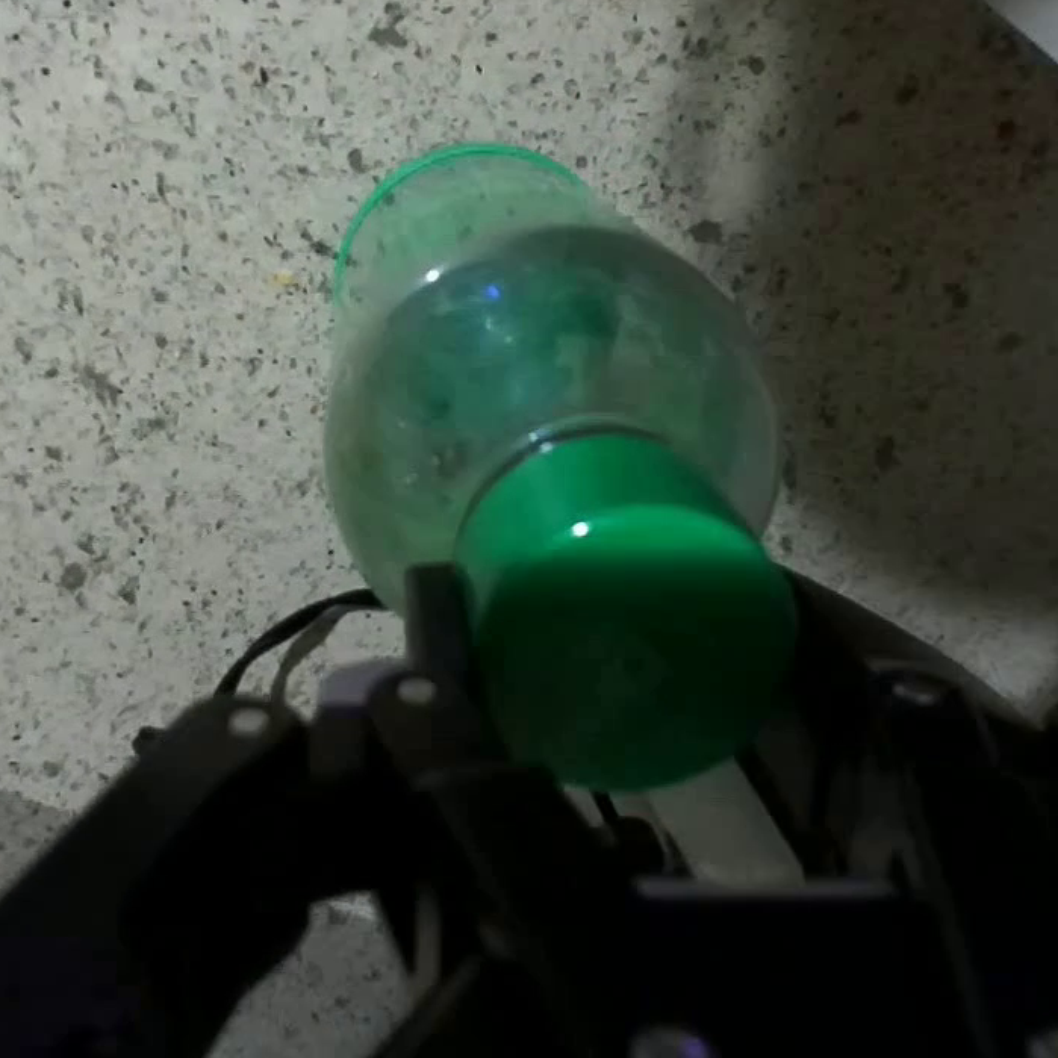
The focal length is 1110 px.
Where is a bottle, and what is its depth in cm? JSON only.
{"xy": [547, 427], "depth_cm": 16.9}
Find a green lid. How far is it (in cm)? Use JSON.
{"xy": [628, 586], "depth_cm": 13.7}
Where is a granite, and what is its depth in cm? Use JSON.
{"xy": [9, 533], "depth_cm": 39.8}
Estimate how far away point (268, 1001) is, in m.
0.430
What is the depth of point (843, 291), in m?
0.402
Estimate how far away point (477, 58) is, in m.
0.353
